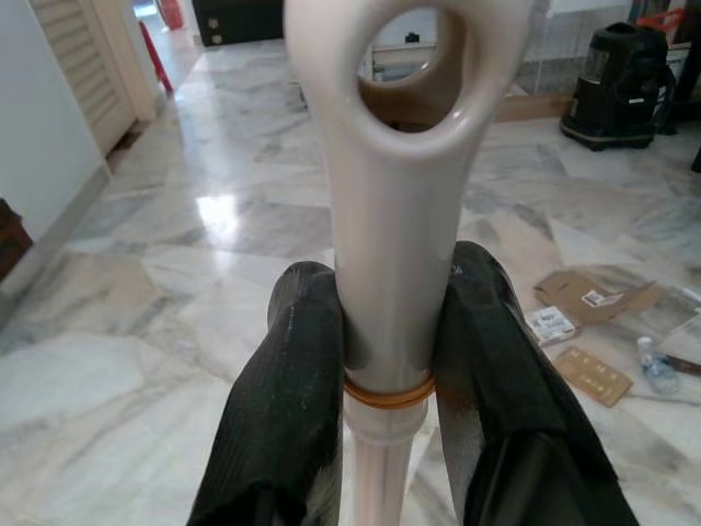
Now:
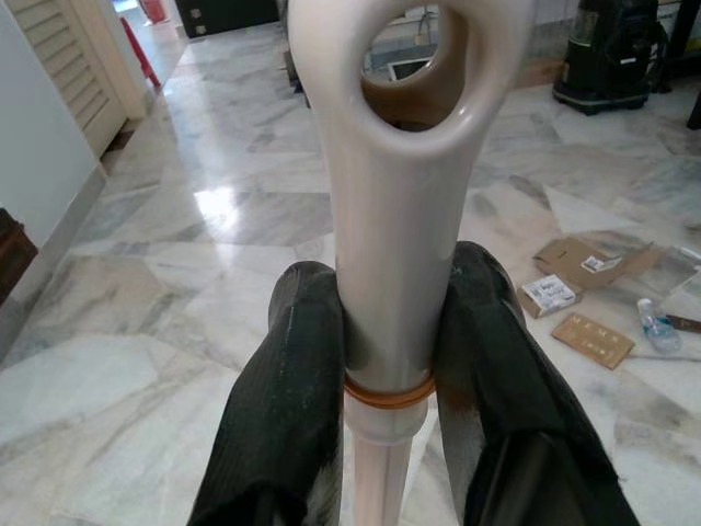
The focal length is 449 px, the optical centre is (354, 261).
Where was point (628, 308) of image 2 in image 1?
[627, 346]
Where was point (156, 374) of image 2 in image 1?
[142, 378]
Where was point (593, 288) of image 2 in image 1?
[593, 323]
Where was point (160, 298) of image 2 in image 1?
[153, 301]
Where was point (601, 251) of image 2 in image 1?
[603, 286]
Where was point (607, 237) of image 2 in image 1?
[609, 272]
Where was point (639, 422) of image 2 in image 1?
[635, 464]
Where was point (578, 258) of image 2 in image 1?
[579, 291]
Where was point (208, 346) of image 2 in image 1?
[199, 354]
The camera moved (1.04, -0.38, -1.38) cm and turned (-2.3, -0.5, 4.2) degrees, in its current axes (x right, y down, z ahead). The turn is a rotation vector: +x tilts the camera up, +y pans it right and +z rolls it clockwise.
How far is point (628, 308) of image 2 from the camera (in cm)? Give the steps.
In image 1: (627, 346)
Lens distortion: small
With the camera's turn undone = (627, 346) rotated by (2.3, 0.5, -4.2) degrees = (636, 308)
Shift in x = 636 - 628 = 8 px, too small to triangulate
Depth ≈ 100.8 cm
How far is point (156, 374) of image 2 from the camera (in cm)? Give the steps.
In image 1: (142, 378)
Lens distortion: small
With the camera's turn undone = (142, 378) rotated by (2.3, 0.5, -4.2) degrees = (157, 373)
Shift in x = 157 - 156 = 1 px, too small to triangulate
Depth ≈ 104.7 cm
